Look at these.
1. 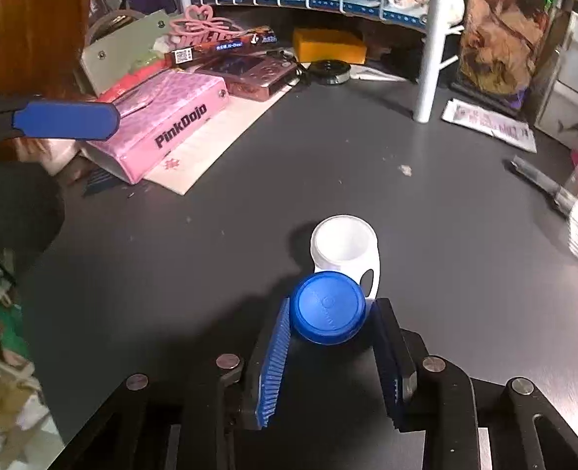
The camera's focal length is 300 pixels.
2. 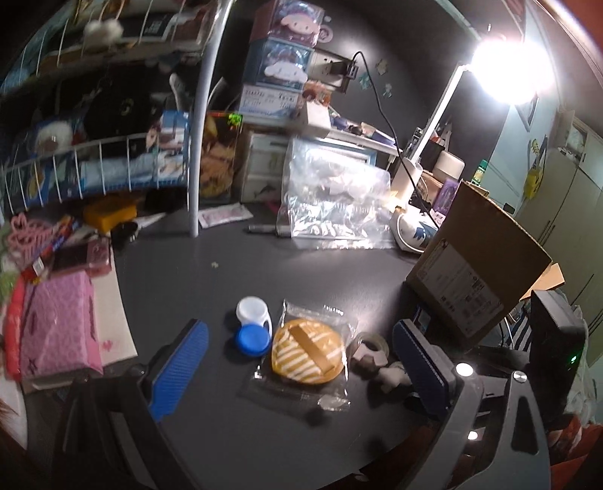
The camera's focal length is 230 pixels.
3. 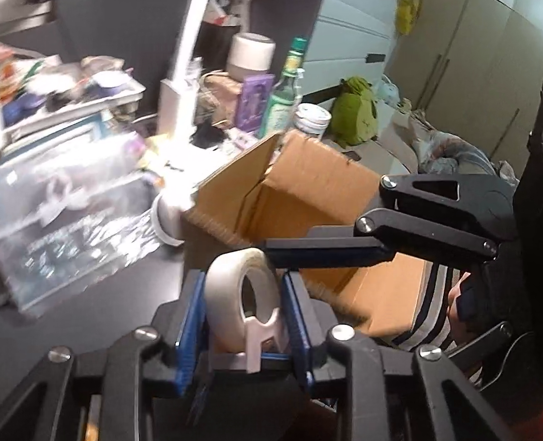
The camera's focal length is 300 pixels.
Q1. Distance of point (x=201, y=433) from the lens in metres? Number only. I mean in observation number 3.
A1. 0.234

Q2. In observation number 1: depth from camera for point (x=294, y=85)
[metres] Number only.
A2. 0.264

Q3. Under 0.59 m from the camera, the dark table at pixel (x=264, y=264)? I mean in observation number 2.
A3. yep

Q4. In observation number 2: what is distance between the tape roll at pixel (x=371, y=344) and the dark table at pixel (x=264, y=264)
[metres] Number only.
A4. 0.163

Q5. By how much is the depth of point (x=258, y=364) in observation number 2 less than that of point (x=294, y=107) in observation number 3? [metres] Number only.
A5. 0.351

